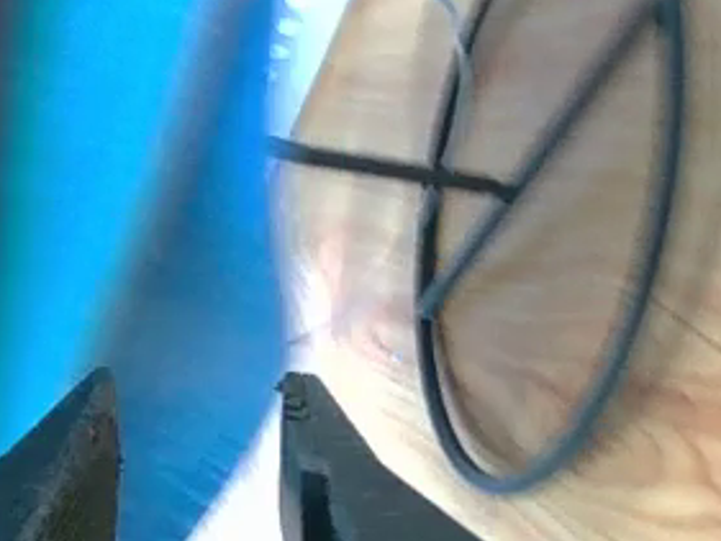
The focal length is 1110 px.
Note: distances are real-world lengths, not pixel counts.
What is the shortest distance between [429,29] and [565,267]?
13.6 centimetres

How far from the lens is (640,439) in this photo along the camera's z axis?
0.221m

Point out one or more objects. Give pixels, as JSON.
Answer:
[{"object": "teal hat", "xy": [60, 29]}]

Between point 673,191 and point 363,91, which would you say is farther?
point 363,91

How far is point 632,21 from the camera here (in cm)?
24.6

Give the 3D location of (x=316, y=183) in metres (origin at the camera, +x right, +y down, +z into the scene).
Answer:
(-0.020, -0.037, 0.469)

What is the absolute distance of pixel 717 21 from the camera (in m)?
0.216

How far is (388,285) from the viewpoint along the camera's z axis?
14.42 inches

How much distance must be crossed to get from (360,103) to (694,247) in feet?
0.752

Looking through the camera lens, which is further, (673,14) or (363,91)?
(363,91)

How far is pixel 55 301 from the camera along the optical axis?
0.483ft

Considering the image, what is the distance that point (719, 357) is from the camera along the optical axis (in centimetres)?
20.2

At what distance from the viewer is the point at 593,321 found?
0.800 ft

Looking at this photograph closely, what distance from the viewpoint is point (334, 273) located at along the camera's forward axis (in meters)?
0.428

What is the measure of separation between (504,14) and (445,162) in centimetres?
4.9

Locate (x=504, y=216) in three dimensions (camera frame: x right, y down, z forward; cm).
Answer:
(3.7, -1.4, 29.3)

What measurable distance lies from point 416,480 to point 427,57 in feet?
0.448

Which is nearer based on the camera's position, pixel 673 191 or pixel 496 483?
pixel 673 191
